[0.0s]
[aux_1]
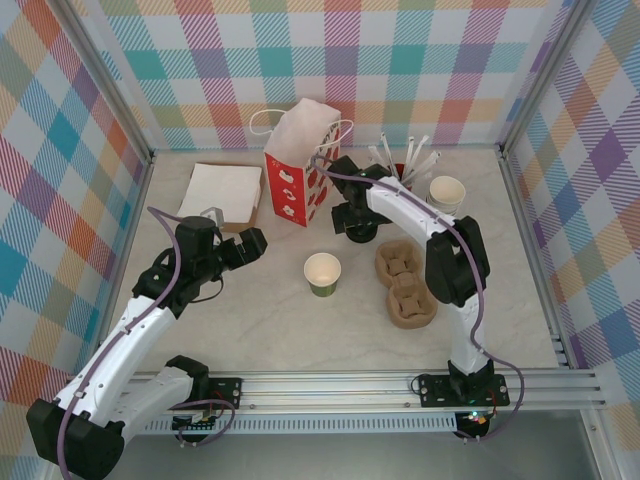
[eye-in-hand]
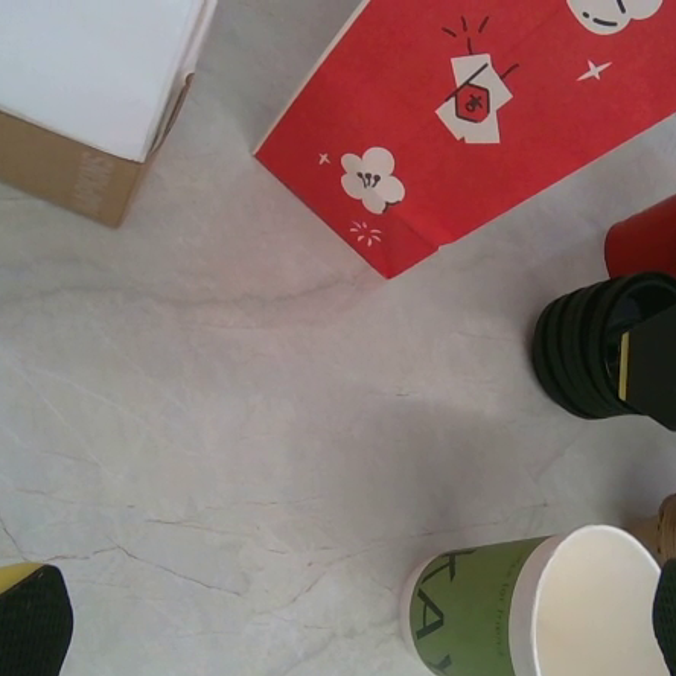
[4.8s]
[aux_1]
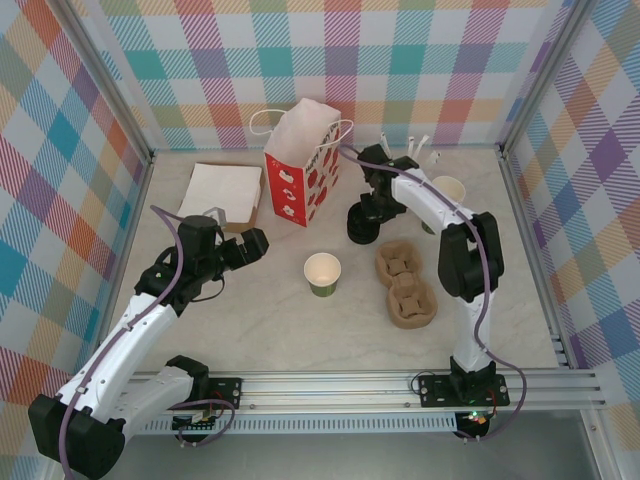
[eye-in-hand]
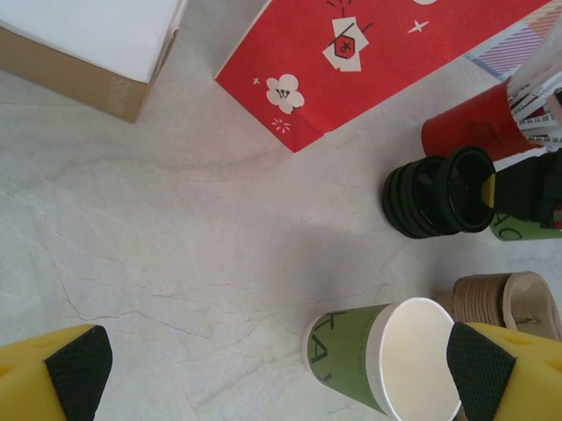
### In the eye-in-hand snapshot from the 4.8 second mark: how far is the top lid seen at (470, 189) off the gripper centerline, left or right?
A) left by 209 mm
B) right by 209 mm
B

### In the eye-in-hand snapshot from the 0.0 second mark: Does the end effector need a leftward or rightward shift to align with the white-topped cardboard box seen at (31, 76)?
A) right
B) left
B

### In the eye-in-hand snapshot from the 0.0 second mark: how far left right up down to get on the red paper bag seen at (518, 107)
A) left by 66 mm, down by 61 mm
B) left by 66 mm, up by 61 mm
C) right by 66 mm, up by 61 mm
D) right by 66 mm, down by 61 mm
C

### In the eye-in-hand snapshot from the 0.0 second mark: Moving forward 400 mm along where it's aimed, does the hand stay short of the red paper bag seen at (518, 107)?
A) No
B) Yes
A

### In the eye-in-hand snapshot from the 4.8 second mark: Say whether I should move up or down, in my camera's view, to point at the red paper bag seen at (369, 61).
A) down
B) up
B

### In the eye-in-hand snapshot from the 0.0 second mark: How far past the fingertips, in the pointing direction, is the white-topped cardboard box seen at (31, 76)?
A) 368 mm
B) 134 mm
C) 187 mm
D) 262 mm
C

